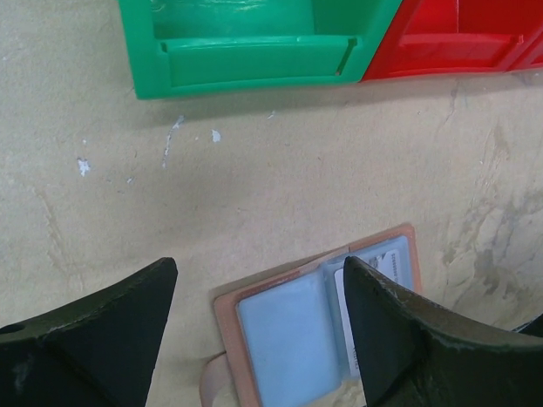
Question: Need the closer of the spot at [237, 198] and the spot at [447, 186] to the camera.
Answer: spot at [237, 198]

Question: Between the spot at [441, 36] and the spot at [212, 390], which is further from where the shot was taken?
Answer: spot at [212, 390]

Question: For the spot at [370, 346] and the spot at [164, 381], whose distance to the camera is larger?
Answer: spot at [164, 381]

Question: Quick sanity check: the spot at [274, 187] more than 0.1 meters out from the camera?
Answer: Yes.

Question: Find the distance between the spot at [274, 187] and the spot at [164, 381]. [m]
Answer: 0.137

